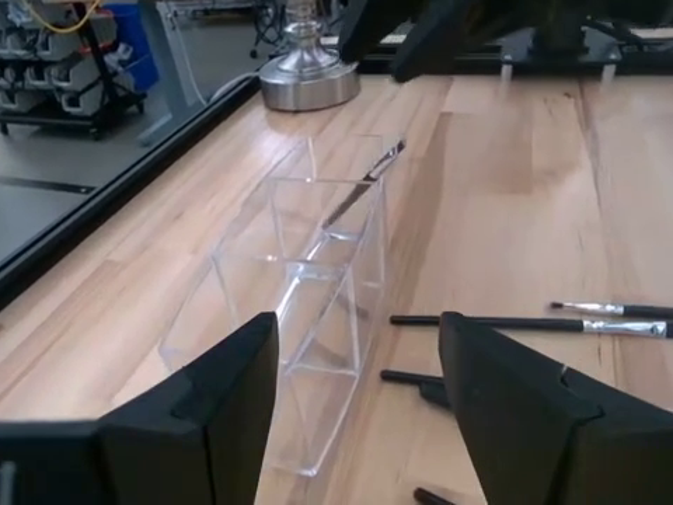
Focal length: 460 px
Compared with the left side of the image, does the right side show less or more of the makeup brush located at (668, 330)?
more

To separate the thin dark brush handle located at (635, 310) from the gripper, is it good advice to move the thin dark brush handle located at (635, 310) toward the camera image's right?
yes

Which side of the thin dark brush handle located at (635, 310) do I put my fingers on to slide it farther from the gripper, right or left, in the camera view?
left

